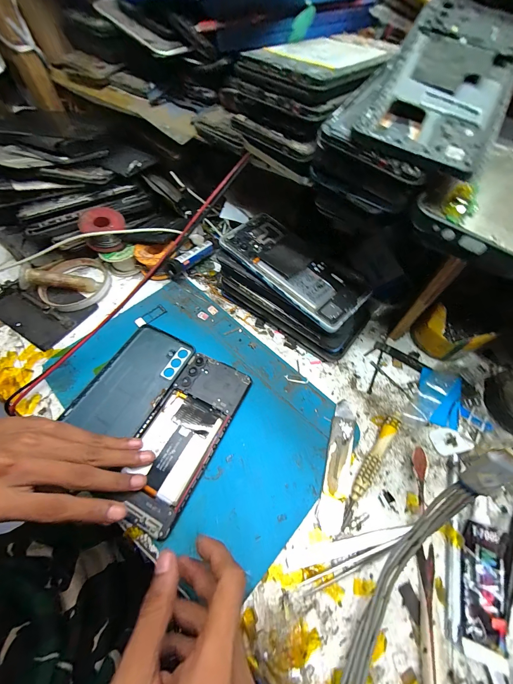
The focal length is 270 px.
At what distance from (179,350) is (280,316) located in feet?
0.402

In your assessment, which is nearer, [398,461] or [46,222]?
[398,461]

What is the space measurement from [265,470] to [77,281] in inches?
12.73

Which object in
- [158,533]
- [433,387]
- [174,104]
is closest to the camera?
[158,533]

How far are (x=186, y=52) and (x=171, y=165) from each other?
0.122m

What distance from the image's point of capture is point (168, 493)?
231 millimetres

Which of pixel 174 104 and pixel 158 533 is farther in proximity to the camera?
pixel 174 104

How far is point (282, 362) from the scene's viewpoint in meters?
0.308

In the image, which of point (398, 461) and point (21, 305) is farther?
point (21, 305)

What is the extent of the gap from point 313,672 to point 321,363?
0.240m

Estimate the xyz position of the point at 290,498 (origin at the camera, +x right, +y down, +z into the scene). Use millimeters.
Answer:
(30, 138, 238)

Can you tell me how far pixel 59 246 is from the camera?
34.6 centimetres

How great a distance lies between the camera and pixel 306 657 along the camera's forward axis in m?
0.190

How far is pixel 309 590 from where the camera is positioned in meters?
0.208

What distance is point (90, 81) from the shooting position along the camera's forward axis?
13.83 inches

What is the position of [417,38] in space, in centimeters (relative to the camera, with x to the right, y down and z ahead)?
(10.8, -20.4, 18.2)

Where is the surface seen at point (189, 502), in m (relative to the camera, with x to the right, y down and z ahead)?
(-0.058, 0.138, 0.232)

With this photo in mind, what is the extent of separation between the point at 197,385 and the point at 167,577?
15.3cm

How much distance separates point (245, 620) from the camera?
0.198m

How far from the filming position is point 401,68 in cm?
17.3

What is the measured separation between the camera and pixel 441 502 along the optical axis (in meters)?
0.174

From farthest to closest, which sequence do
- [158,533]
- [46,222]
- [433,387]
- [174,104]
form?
[46,222] > [174,104] > [433,387] > [158,533]

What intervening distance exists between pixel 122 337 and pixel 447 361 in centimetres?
38.4
